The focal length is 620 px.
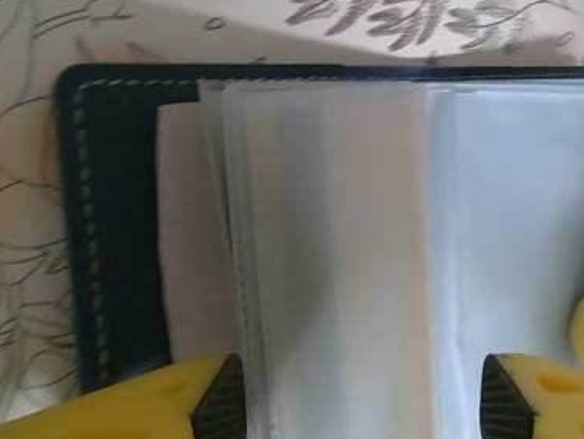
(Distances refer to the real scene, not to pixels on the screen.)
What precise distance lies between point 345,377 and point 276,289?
1.04 inches

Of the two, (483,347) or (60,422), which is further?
(483,347)

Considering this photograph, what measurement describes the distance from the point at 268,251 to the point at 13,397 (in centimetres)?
4.7

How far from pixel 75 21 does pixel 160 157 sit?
2.7 centimetres

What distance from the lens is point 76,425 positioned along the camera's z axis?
75mm

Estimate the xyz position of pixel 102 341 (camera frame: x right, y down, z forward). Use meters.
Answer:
(-0.032, 0.020, 0.109)

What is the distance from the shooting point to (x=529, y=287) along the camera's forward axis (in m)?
0.164

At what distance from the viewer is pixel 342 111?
4.89 inches

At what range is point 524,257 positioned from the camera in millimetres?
161

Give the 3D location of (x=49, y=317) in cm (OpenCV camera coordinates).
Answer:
(-4.0, 1.6, 10.8)

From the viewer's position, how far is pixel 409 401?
0.142 metres

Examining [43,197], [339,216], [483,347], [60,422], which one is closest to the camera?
[60,422]

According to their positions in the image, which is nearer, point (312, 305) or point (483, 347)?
point (312, 305)

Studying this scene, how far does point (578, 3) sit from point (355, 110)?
0.110m

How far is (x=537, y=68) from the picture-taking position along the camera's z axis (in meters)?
0.175

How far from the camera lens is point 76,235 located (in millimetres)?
106

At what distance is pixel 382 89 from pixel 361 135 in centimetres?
1.3

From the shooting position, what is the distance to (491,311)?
0.516 ft

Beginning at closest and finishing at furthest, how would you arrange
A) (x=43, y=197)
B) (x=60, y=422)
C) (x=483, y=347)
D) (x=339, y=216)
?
(x=60, y=422), (x=43, y=197), (x=339, y=216), (x=483, y=347)

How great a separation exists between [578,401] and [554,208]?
0.101 meters

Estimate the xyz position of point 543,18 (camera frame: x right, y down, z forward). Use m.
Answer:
(0.076, -0.061, 0.175)

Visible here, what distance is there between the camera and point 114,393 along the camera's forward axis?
8.2 cm
